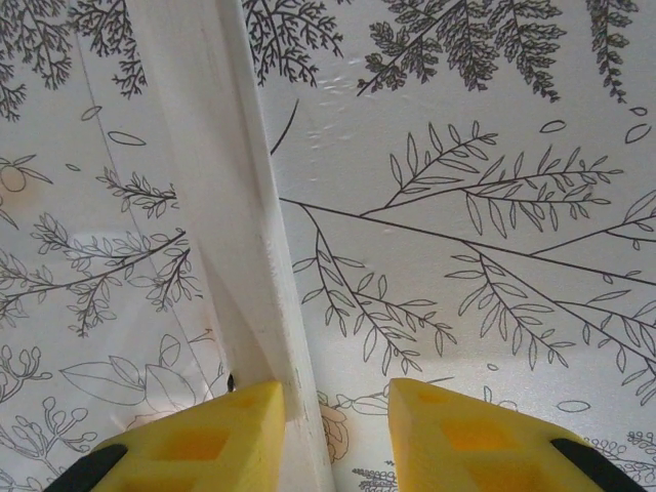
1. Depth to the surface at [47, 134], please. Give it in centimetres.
~9.5 cm.
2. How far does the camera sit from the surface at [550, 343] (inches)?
~3.9 in.
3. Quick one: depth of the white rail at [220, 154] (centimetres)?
~8.9 cm.
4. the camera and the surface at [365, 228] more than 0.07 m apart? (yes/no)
Yes.
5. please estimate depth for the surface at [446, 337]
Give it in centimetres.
~10.1 cm.
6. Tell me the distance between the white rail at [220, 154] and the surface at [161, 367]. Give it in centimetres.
~6.4 cm.
